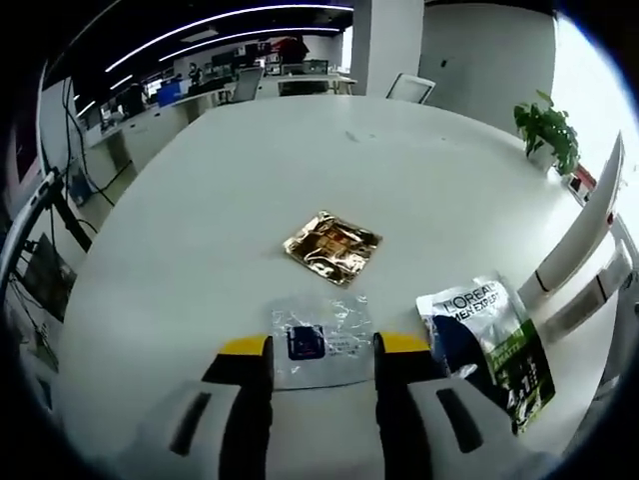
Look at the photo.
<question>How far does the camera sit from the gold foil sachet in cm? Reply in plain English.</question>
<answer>About 17.8 centimeters from the camera.</answer>
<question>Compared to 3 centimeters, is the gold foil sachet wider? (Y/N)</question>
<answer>Y</answer>
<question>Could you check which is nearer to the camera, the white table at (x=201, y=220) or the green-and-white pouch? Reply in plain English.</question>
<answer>The nearer one is the green-and-white pouch.</answer>
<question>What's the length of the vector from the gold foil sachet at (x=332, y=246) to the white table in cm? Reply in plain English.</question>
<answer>roughly 14.5 centimeters</answer>
